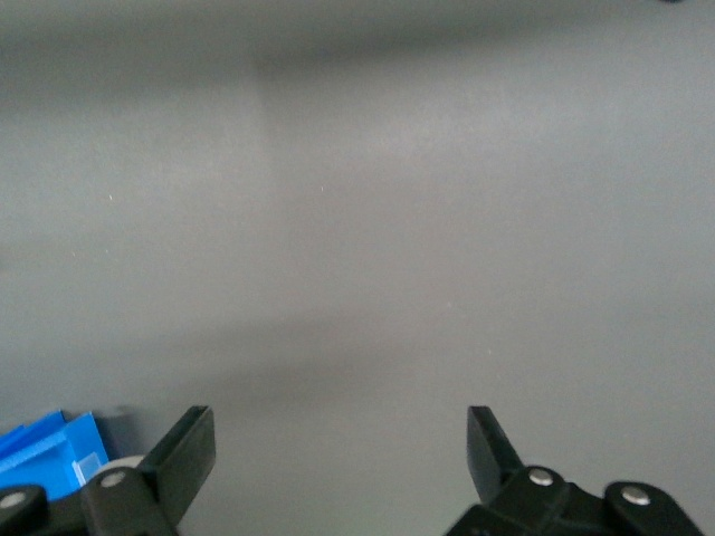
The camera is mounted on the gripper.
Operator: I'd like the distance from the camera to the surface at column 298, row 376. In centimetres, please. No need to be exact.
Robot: From the lens, the surface at column 298, row 376 is about 59 cm away.
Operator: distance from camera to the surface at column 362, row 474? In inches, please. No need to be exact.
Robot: Seen from the camera, the surface at column 362, row 474 lies at a depth of 24 in.
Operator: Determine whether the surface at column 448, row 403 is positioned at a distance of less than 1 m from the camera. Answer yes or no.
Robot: Yes.
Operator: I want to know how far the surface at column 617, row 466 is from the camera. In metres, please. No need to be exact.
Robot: The surface at column 617, row 466 appears at a camera distance of 0.61 m.
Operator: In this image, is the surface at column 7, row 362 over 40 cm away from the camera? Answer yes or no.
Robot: Yes.
